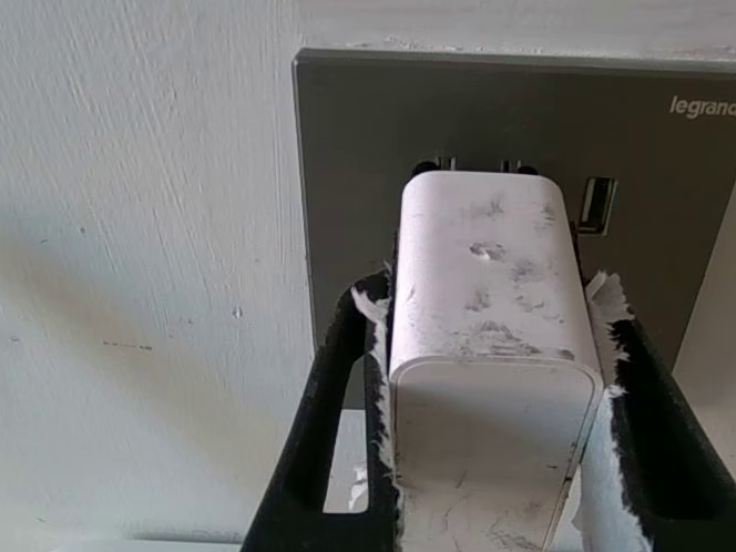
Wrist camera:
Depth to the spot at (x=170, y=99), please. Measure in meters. About 0.161 meters from the camera.
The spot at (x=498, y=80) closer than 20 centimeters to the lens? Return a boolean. True
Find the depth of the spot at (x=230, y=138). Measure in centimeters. Close to 16.4 centimeters.
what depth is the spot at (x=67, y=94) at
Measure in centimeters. The spot at (x=67, y=94) sits about 16.2 centimeters away.
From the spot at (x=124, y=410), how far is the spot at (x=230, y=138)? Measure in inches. I'd say 3.6 inches.
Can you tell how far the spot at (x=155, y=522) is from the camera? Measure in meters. It's 0.235 meters away.
